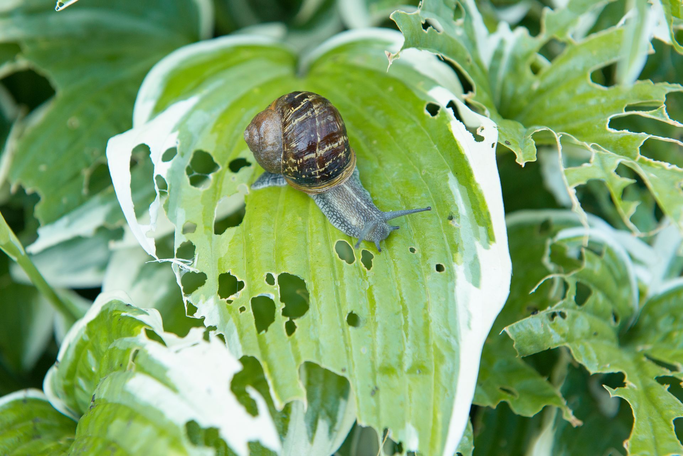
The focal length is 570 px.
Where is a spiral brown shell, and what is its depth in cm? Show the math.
Position in the image: (313, 142)
Edge pixels: (297, 92), (328, 189)
Apparent span = √((328 − 297)² + (189 − 92)²) = 102 px
Physical span ≈ 2.9 cm
Distance from the camera = focal length × physical span / apparent span = 570 × 2.9 / 102 = 16.2 cm
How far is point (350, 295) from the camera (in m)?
0.150
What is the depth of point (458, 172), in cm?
15.5
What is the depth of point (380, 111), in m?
0.172
